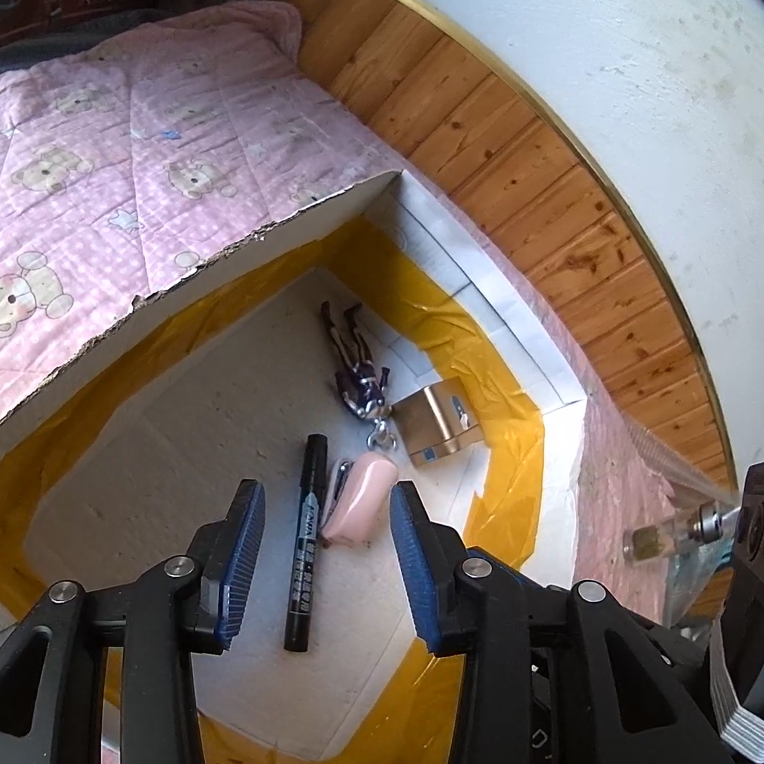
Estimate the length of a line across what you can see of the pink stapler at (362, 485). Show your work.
Actual size ≈ 5.6 cm
Endpoints: (352, 545), (368, 452)
Apparent size = √((368 - 352)² + (545 - 452)²) = 94 px
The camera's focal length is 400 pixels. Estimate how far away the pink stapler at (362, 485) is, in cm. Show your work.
Depth = focal length · actual size / apparent size = 400 · 5.6 / 94 = 23.8 cm
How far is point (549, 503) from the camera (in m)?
0.22
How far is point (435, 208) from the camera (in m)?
0.24
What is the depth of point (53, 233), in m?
0.21
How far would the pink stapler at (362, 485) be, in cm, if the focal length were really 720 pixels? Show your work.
Depth = focal length · actual size / apparent size = 720 · 5.6 / 94 = 42.9 cm
